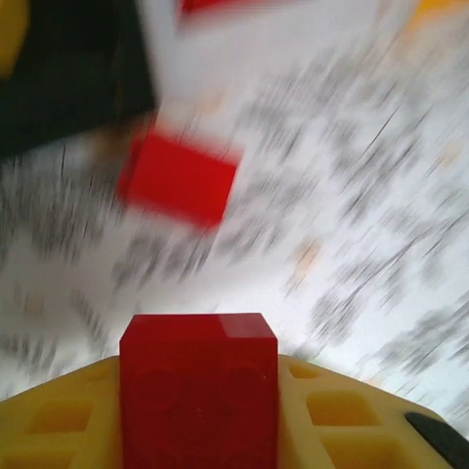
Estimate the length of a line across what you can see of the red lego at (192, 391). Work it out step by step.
Real size ≈ 3.0 cm
Edges: (120, 391), (277, 391)
Size in the image = 277 - 120 = 157 px
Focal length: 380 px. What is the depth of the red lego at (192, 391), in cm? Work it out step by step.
Distance = focal length × real size / size in the image = 380 × 3.0 / 157 = 7.3 cm
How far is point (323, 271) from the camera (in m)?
0.186
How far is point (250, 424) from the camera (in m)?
0.072
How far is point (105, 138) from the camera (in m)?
0.175
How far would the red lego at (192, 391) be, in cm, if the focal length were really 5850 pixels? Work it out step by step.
Distance = focal length × real size / size in the image = 5850 × 3.0 / 157 = 111.8 cm
